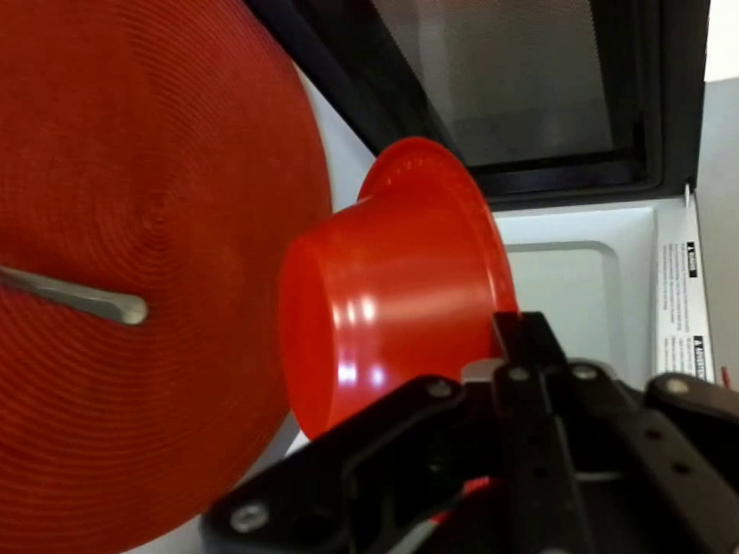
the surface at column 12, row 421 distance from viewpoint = 10.3 in
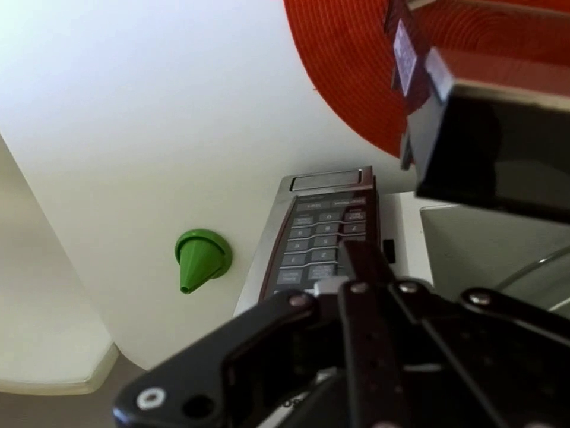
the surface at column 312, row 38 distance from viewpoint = 14.9 in
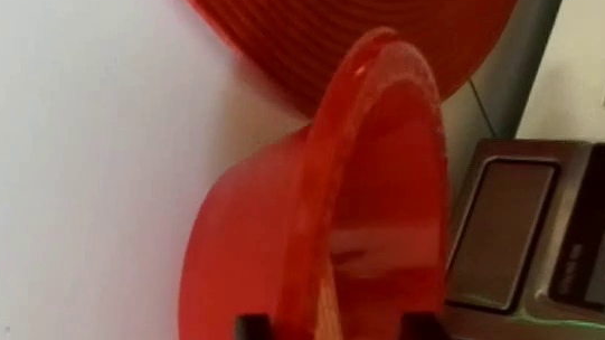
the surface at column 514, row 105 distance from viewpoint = 17.2 in
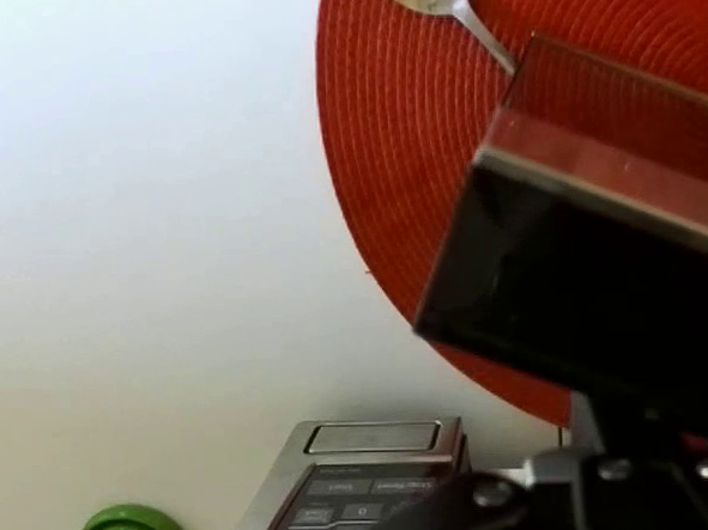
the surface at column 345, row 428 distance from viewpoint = 17.7 in
